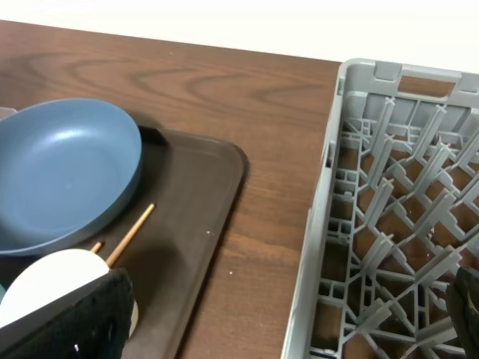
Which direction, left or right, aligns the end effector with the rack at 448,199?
right
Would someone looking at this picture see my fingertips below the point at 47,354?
no
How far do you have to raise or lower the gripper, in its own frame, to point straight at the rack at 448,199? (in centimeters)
6.2 cm down
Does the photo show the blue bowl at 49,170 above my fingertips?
yes
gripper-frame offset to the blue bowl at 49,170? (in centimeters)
29.3 cm to the left, 8.4 cm down, 29.0 cm forward
